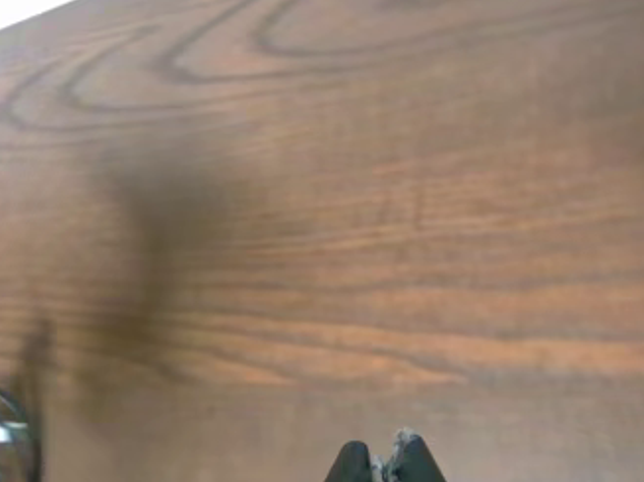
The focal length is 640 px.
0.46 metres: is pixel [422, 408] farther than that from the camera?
No
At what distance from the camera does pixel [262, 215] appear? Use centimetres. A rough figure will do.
42
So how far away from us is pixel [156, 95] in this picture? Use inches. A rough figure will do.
20
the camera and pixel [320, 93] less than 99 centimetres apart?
Yes
